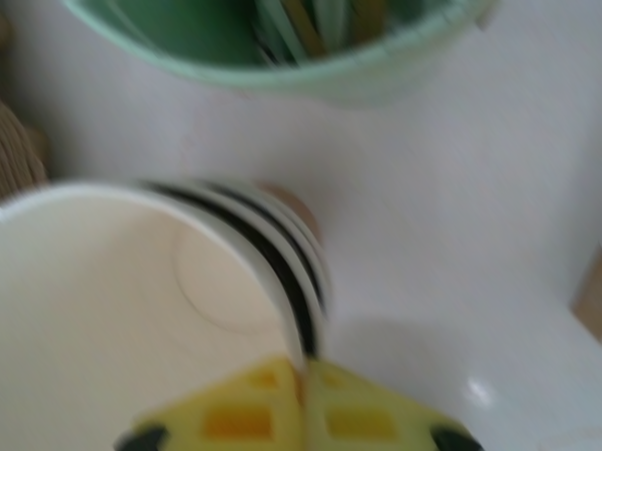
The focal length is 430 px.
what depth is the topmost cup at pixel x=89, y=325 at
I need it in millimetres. approx. 134 mm
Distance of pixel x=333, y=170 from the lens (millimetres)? approx. 225 mm
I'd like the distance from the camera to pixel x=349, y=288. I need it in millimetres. approx. 239 mm
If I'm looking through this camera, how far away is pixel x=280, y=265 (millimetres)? approx. 104 mm
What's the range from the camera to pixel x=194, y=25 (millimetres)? approx. 133 mm
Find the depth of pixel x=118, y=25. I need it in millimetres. approx. 79 mm
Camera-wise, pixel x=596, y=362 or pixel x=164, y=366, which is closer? pixel x=164, y=366
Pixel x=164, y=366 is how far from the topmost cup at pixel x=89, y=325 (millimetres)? approx. 32 mm
